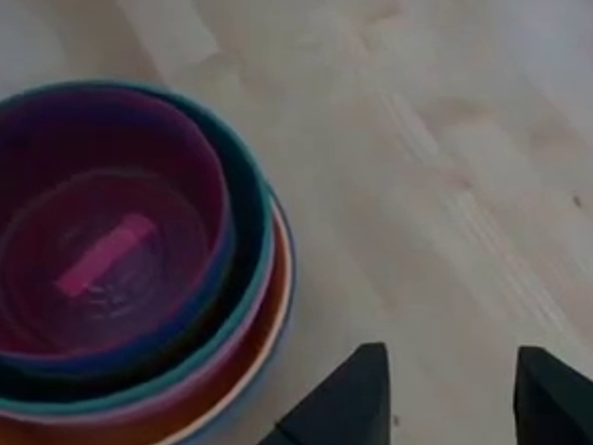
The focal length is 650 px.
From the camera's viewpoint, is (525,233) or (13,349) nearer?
(13,349)

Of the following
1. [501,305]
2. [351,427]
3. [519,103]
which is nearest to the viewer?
[351,427]

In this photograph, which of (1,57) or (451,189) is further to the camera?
(1,57)

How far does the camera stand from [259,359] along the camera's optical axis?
0.27 metres

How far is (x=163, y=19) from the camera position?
1.532 feet

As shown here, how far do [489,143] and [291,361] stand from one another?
190 mm

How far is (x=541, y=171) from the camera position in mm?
401

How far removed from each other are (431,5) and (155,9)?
19.3 cm

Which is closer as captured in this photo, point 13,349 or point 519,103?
point 13,349

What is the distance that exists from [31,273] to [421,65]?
282 millimetres

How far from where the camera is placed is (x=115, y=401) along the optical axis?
242 mm

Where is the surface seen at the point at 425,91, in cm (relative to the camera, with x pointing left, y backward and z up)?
(-8.7, -43.4, 8.7)

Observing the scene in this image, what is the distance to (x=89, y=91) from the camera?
0.30 metres

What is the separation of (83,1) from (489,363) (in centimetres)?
36.3

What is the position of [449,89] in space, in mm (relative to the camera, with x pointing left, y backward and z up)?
(-104, -434, 89)

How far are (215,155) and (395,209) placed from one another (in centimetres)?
14.3

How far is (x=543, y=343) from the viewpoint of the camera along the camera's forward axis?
1.141ft

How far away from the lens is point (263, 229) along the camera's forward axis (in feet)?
0.90

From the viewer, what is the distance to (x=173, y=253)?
0.946 feet

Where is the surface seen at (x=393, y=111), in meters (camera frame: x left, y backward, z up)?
(-0.064, -0.426, 0.072)

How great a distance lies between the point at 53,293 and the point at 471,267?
0.22 metres

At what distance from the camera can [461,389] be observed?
33.7 centimetres

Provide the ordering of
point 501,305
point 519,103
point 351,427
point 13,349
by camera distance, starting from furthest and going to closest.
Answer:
point 519,103
point 501,305
point 13,349
point 351,427
